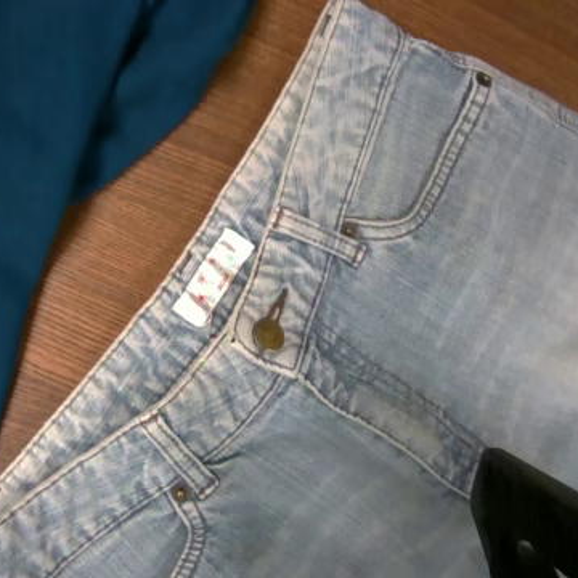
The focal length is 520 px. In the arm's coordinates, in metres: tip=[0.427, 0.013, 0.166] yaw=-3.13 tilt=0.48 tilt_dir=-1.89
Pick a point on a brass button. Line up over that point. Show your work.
Brass button: pixel (267, 328)
Spot straight below the gripper: (175, 353)
Gap right in the image ~ 0.048 m
Gap up in the image ~ 0.013 m
Image right, in the arm's axes = (cos(yaw), sin(yaw)) = (cos(-3.13), sin(-3.13)) = (-1.000, -0.012)
Image up, in the arm's axes = (-sin(yaw), cos(yaw)) = (0.012, -1.000)
Move = gap right * image right + gap up * image up = 0.048 * (-1.000, -0.012) + 0.013 * (0.012, -1.000) = (-0.048, -0.014) m
Target = tip + move = (0.427, 0.013) + (-0.048, -0.014) = (0.379, -0.001) m
Length of the move = sqrt((-0.048)**2 + (-0.014)**2) = 0.050 m
Lined up to begin with (within 0.02 m)? 0.050 >= 0.02, so no
